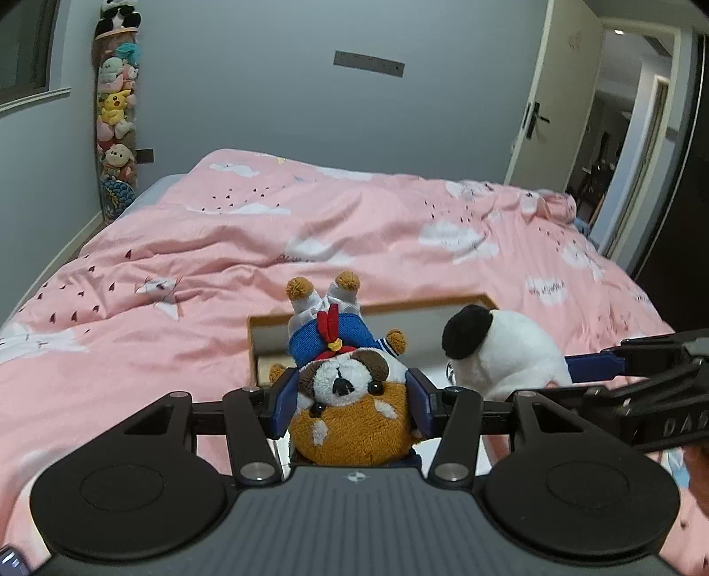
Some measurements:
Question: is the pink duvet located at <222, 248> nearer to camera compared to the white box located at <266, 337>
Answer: No

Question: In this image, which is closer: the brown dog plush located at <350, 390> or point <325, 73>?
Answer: The brown dog plush located at <350, 390>

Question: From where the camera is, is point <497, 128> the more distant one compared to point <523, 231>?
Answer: Yes

